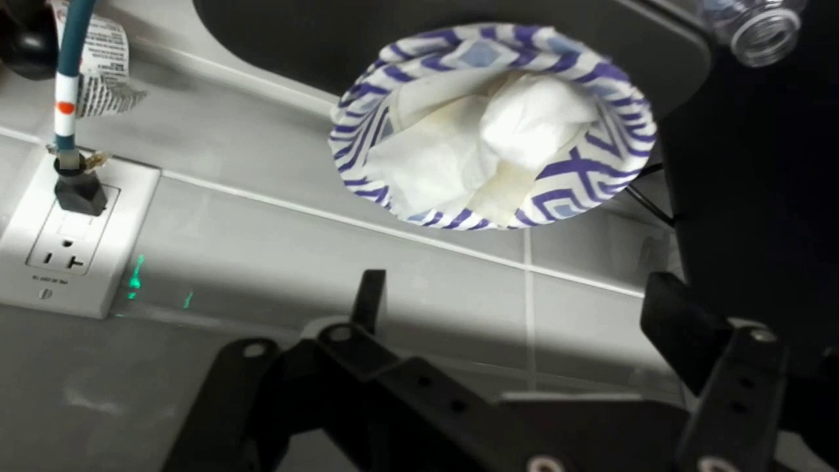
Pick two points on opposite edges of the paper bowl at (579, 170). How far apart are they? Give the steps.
Actual span ≈ 13.9 cm
Edge pixels: (331, 131), (655, 121)
Span in the image = √((655 − 331)² + (131 − 121)²) = 324 px
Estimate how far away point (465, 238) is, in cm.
46.3
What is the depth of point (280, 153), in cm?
40.7
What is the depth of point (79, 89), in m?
0.251
